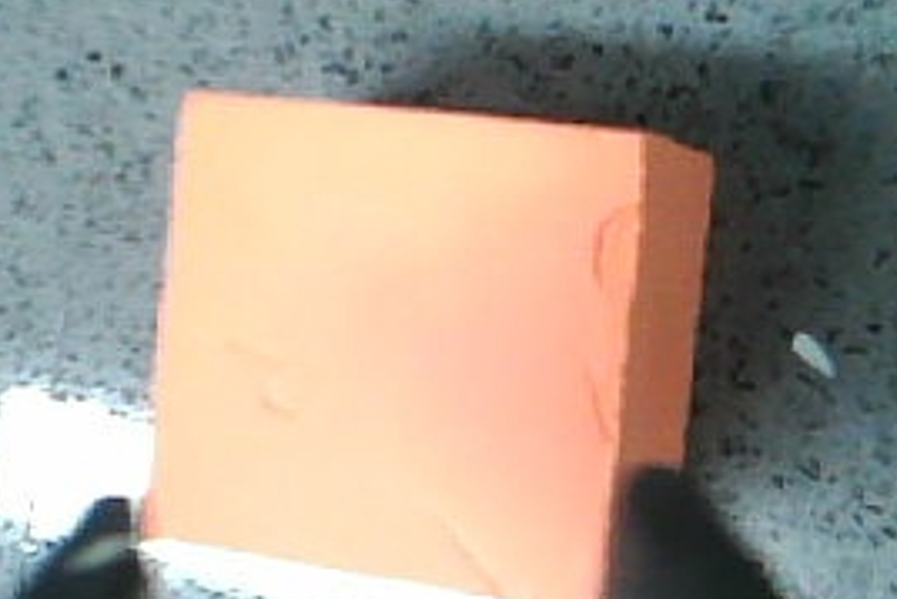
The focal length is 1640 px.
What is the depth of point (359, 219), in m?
0.202
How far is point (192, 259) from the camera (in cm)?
20.8
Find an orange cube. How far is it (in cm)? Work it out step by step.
Pixel: (433, 309)
Edges: (403, 578), (450, 112)
Apparent size = √((450 - 403)² + (578 - 112)²) = 468 px
True size ≈ 5.7 cm
Distance from the camera = focal length × true size / apparent size = 1640 × 5.7 / 468 = 20.0 cm
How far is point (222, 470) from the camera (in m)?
0.207
